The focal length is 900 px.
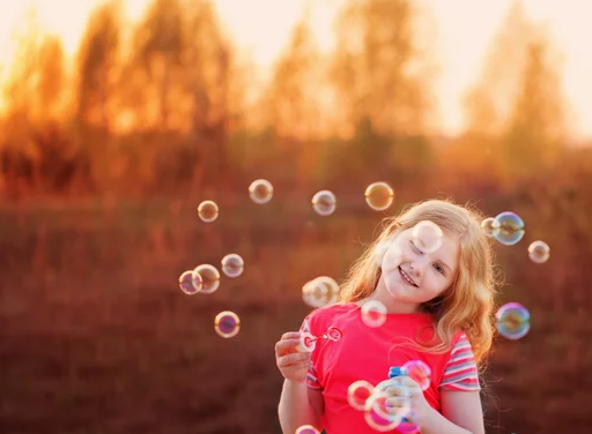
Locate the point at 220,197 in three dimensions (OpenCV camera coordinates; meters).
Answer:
(-0.93, -0.23, 11.06)

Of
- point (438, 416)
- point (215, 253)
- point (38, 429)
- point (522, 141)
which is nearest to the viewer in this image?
point (438, 416)

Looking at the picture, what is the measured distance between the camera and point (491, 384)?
26.0ft

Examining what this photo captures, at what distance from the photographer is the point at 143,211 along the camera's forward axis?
1070 centimetres

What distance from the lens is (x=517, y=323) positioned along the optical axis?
305cm

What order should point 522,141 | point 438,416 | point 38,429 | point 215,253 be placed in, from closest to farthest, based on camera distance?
point 438,416, point 38,429, point 215,253, point 522,141

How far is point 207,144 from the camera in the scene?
35.1ft

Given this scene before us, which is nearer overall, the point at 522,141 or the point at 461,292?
the point at 461,292

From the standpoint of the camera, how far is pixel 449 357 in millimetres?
2254

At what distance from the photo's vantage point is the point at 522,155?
39.6ft

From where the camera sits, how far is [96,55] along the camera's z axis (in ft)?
35.8

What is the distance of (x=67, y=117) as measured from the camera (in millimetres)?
10562

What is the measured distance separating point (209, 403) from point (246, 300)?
6.19 ft

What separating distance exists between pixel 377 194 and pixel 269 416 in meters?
4.57

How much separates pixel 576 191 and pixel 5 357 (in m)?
5.82

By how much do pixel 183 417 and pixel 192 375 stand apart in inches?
27.0

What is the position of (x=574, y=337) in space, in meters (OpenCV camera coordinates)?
(2.62, 1.14, 8.47)

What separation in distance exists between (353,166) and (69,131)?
3.52m

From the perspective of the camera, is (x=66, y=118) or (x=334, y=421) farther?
(x=66, y=118)

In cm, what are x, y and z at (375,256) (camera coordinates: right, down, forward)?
(22, 11, 248)

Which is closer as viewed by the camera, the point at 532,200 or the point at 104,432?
the point at 104,432

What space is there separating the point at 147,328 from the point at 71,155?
8.22 feet

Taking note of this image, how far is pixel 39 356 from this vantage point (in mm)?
8763
